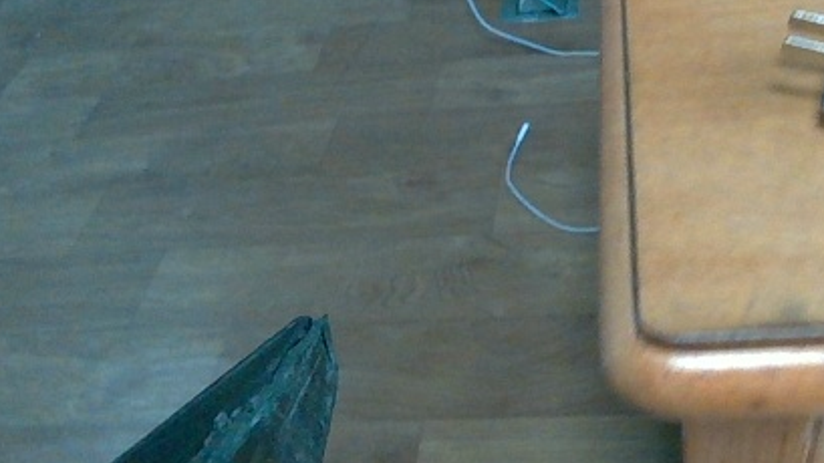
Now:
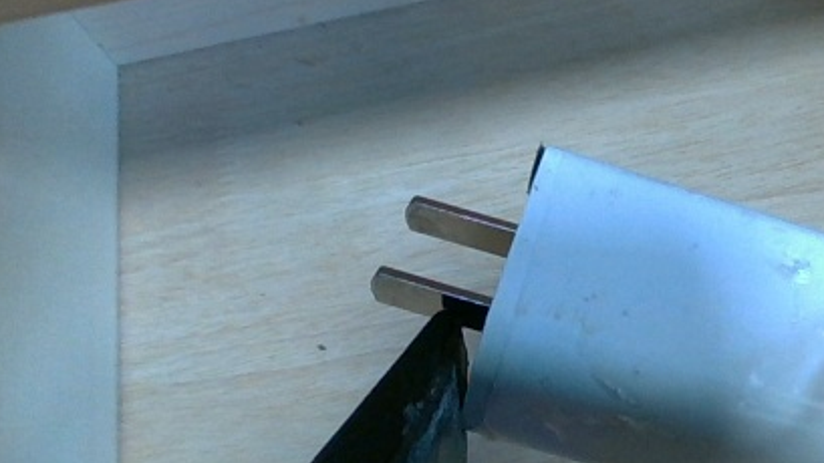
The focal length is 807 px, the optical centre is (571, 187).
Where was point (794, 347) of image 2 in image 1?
moved
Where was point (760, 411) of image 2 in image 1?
moved
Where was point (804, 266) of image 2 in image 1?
moved
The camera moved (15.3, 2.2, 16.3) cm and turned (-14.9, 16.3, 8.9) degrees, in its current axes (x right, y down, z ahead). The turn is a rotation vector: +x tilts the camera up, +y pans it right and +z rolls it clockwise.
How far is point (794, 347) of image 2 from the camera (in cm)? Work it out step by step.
In image 1: it moved, so can't triangulate
Depth ≈ 9.0 cm
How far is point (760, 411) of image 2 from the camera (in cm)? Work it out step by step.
In image 1: it moved, so can't triangulate
Depth ≈ 8.6 cm
